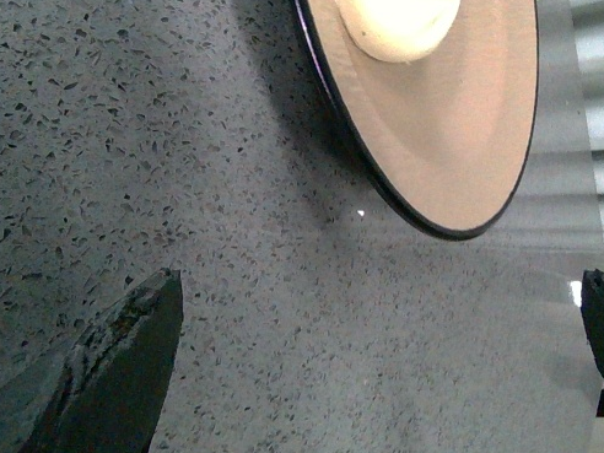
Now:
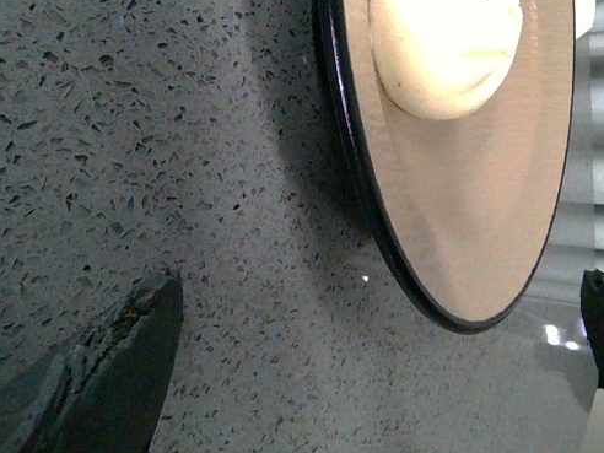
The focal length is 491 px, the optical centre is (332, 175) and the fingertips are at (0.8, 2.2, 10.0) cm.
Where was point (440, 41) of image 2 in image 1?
out of view
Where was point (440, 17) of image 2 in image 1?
out of view
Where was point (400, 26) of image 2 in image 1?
out of view
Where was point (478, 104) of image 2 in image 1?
[434, 44]
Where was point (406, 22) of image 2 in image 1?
out of view
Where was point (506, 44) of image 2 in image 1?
out of view
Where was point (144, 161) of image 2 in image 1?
[160, 113]
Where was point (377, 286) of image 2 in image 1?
[373, 220]
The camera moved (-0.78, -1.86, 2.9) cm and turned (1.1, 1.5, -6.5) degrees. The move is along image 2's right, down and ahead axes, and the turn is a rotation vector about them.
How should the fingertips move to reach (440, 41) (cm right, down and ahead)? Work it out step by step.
In image 1: out of view, so can't triangulate
Depth by eye ≈ 13.6 cm
Right of the camera = (x - centre x) · depth / focal length = (440 - 332) · 13.6 / 491 = 3.0 cm
Down from the camera = (y - centre y) · depth / focal length = (41 - 175) · 13.6 / 491 = -3.7 cm
Offset = (right, down, depth) - fingertips = (3.0, -3.7, 13.6) - (0.8, 2.2, 10.0) = (2.2, -5.9, 3.6) cm
Would the fingertips close on that exact spot? no
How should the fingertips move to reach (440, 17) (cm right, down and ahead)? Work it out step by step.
In image 1: out of view, so can't triangulate
Depth by eye ≈ 13.5 cm
Right of the camera = (x - centre x) · depth / focal length = (440 - 332) · 13.5 / 491 = 3.0 cm
Down from the camera = (y - centre y) · depth / focal length = (17 - 175) · 13.5 / 491 = -4.3 cm
Offset = (right, down, depth) - fingertips = (3.0, -4.3, 13.5) - (0.8, 2.2, 10.0) = (2.2, -6.5, 3.5) cm
Would the fingertips close on that exact spot? no
